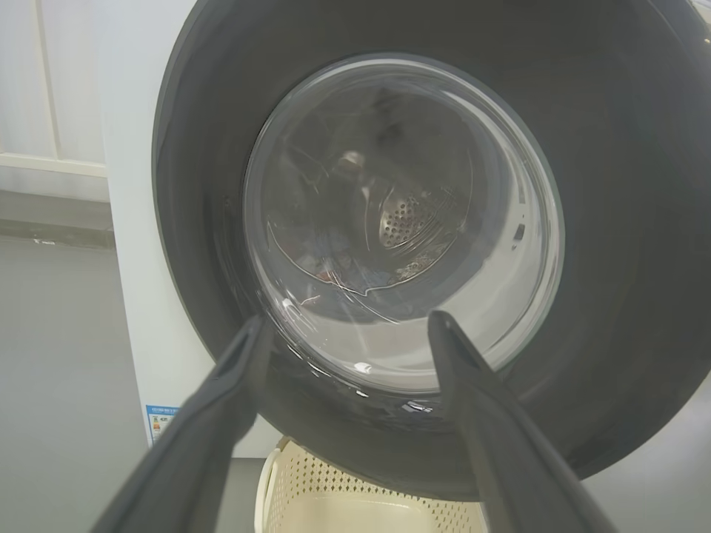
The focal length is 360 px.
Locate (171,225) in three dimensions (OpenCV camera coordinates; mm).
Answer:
(-184, -41, 360)

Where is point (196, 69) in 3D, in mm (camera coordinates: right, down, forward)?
(-135, -169, 301)

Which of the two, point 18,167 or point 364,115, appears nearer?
point 364,115

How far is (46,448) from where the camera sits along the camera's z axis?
21.43 inches

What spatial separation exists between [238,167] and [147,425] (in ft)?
1.363

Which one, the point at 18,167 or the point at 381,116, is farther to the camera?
the point at 18,167

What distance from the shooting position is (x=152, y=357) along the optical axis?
47.2cm

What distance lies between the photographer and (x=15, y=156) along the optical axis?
97.6 centimetres

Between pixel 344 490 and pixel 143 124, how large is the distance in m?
0.558

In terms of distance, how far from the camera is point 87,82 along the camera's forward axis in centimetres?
90.3

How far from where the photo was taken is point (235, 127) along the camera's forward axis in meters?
0.347

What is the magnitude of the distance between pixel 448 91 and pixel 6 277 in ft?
3.764

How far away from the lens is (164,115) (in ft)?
1.018

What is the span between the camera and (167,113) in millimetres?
309

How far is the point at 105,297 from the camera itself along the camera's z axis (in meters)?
0.890

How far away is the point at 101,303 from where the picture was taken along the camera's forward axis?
2.855 ft

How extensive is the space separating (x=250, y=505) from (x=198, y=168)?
0.474m

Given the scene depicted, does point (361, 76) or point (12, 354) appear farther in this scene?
point (12, 354)

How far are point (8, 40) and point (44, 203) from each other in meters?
0.469

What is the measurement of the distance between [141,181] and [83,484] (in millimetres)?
458

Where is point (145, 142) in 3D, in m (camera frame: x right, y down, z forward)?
(-0.206, -0.122, 0.350)

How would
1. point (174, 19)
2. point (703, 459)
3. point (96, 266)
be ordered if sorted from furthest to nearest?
point (96, 266)
point (703, 459)
point (174, 19)

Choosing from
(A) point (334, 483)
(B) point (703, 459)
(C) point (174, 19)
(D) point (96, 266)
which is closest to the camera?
(C) point (174, 19)
